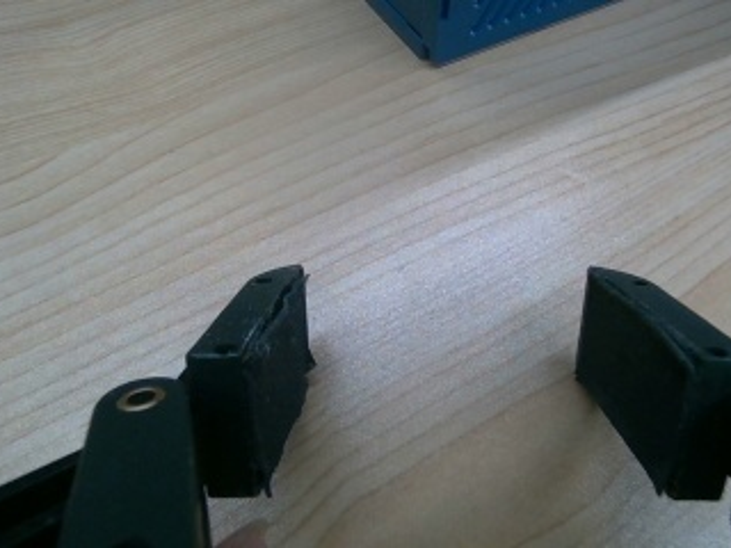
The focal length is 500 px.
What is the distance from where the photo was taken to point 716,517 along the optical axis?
0.088 m

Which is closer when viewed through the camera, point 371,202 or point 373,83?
point 371,202

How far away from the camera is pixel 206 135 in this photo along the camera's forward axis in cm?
14.6

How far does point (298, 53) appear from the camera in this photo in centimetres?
16.3

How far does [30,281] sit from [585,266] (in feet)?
0.441

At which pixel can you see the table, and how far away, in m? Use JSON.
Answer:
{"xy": [426, 192], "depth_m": 0.131}

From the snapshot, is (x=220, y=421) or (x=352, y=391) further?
(x=352, y=391)

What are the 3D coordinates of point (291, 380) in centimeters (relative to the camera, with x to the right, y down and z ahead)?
(-1.2, 1.8, 8.5)

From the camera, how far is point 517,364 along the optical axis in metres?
0.106

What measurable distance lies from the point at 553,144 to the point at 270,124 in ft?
0.269

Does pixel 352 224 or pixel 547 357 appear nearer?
pixel 547 357

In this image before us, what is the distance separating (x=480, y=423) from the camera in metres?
0.100

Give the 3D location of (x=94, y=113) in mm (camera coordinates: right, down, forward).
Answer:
(-81, -48, 153)

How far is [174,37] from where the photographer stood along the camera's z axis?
0.170 metres

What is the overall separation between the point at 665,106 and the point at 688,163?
2.3 cm

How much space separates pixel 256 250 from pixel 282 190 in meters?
0.019

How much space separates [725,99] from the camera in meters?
0.144

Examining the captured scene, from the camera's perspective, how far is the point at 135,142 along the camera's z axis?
0.479 ft
